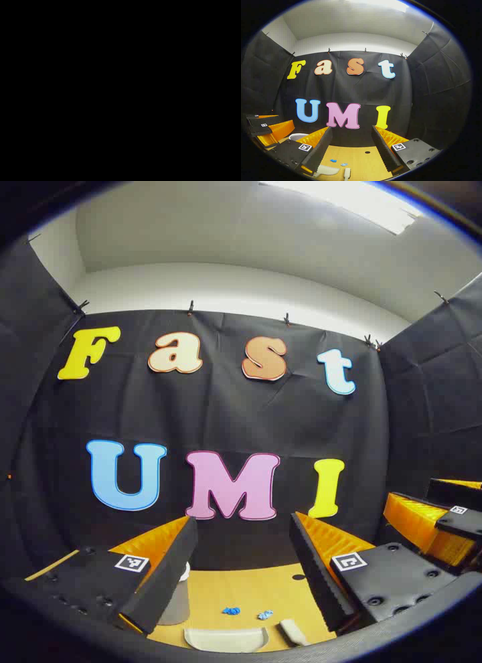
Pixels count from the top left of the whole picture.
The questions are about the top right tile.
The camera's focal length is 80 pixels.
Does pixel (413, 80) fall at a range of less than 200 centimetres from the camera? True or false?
True.
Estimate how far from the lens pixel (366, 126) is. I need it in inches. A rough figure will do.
The camera sees pixel (366, 126) at a depth of 29 inches.
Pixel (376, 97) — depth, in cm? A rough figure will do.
Looking through the camera, pixel (376, 97) is about 87 centimetres away.
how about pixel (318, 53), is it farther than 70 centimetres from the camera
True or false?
True.
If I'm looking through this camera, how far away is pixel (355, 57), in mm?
In camera coordinates, pixel (355, 57) has a depth of 1104 millimetres.
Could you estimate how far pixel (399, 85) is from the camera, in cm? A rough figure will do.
The distance from the camera to pixel (399, 85) is 92 centimetres.
